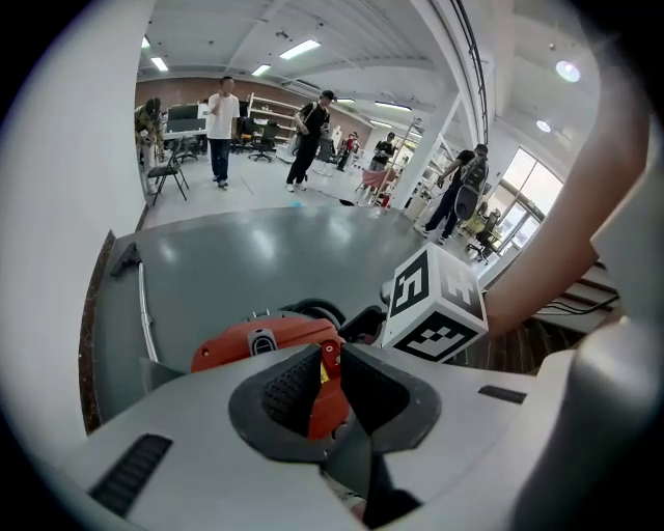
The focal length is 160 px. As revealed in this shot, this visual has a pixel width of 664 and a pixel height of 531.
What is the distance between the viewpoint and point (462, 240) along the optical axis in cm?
342.7

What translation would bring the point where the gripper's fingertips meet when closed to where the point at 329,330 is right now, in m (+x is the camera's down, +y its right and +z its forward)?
(0.055, -0.012, 0.151)

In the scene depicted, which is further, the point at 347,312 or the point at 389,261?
the point at 389,261

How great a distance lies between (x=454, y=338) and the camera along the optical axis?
0.096m

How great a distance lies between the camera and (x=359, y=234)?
4.753ft

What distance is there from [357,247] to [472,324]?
121.4 centimetres

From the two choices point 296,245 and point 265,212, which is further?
point 265,212

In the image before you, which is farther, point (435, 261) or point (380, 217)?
point (380, 217)

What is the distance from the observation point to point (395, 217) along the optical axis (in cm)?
231.8

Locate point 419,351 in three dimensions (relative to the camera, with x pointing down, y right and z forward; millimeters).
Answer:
(69, 72, 111)

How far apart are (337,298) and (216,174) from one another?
8.868 ft

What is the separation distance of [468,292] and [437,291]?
41 mm

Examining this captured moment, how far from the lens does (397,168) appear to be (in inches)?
125.42

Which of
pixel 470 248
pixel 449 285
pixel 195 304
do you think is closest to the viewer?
pixel 449 285

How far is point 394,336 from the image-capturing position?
0.363ft

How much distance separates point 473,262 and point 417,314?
3730mm

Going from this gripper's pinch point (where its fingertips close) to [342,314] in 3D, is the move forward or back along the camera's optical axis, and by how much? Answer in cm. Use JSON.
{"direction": "forward", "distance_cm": 49.6}

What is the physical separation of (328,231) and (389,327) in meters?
1.237

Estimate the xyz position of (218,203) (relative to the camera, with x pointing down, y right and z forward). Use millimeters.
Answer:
(-826, -1454, 1676)

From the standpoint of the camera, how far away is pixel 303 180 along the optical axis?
9.491ft

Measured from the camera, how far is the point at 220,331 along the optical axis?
53.0 cm

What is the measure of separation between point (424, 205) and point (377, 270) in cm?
211.9

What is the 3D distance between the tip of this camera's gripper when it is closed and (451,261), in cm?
11.3

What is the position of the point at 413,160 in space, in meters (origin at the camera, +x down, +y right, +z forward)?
(-1.938, 1.465, 2.302)

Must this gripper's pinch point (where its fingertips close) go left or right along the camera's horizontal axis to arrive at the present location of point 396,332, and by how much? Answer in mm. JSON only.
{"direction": "right", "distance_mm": 42}

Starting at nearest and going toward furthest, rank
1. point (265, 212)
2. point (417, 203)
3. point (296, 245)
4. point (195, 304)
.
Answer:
point (195, 304)
point (296, 245)
point (265, 212)
point (417, 203)

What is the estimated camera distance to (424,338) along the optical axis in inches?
4.06
